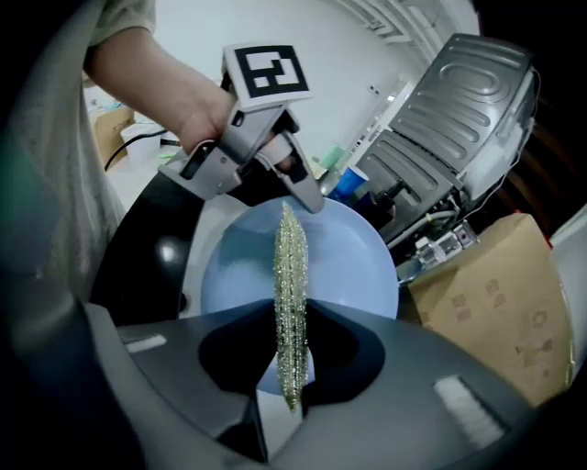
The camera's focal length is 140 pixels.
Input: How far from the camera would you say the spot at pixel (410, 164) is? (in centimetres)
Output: 47.4cm from the camera.
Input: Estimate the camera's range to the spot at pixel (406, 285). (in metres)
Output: The camera is 0.265m from the spot at pixel (406, 285).
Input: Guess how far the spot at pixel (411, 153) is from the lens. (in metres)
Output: Roughly 0.466m from the viewpoint.
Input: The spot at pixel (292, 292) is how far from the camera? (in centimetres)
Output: 8.1cm or so.
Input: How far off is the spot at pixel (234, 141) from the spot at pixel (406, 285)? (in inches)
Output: Estimated: 15.9in.
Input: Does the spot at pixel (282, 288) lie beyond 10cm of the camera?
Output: nope
